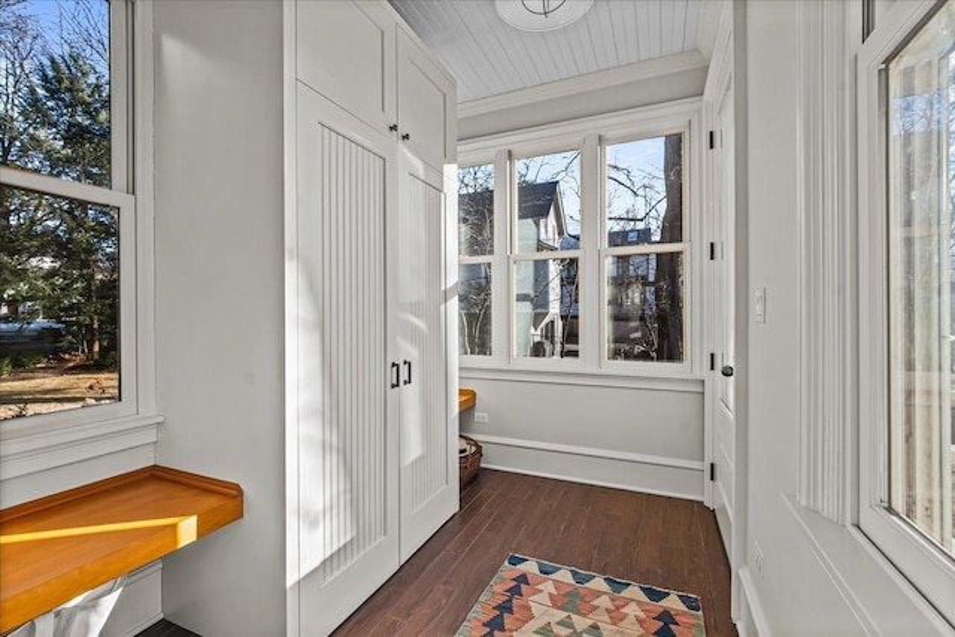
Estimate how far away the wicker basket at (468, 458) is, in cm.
323.6
